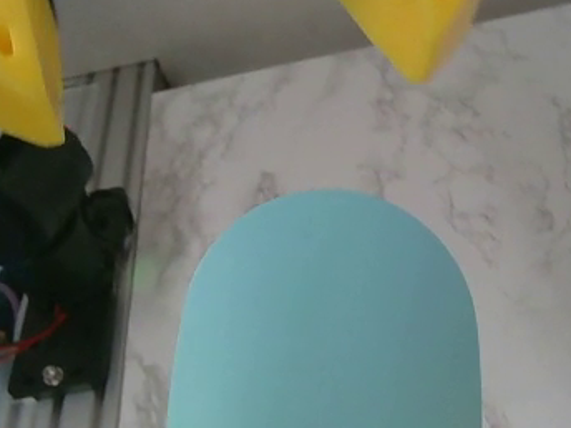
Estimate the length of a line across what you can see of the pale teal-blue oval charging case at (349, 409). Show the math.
Real span ≈ 3.9 cm
Edge pixels: (170, 409), (480, 409)
Apparent span = 480 − 170 = 310 px
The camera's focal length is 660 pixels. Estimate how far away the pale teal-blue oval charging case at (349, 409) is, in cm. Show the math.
Depth = focal length × real span / apparent span = 660 × 3.9 / 310 = 8.3 cm
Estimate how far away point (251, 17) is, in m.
0.703
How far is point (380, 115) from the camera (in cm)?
59.9
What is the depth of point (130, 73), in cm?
72.3
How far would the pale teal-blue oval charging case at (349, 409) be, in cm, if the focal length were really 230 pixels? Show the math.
Depth = focal length × real span / apparent span = 230 × 3.9 / 310 = 2.9 cm
